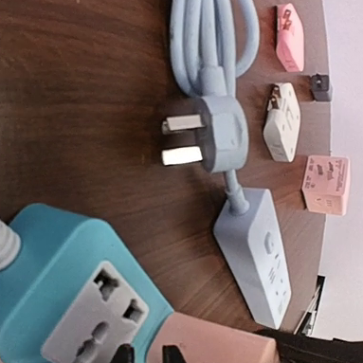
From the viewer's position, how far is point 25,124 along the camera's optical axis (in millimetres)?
95

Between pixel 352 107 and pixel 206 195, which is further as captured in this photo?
pixel 352 107

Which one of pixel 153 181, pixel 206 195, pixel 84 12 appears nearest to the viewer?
pixel 84 12

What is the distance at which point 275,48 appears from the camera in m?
0.290

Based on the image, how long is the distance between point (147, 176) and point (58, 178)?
4.9cm

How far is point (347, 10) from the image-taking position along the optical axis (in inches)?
22.94

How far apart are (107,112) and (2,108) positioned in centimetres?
4.6

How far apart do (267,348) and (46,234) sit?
7.9cm

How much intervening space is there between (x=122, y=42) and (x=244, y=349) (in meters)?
0.128

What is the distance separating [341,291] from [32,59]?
2.655ft

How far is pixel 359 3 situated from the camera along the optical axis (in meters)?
0.565

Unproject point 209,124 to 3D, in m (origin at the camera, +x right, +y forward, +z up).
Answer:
(0.012, 0.136, 0.024)

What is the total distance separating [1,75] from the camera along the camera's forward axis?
85 mm

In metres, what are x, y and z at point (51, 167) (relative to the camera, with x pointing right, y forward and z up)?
(-0.045, 0.105, 0.005)

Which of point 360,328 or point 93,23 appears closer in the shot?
point 93,23

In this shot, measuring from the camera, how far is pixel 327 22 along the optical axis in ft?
1.984

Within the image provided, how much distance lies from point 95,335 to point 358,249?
2.361ft

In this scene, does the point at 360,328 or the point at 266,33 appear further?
the point at 360,328

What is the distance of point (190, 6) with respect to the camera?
141mm

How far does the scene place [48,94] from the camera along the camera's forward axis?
0.331 feet

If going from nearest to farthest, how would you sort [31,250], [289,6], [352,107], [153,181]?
[31,250], [153,181], [289,6], [352,107]

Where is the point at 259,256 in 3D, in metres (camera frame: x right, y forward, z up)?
(0.053, 0.207, -0.050)

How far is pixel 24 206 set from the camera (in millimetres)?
97
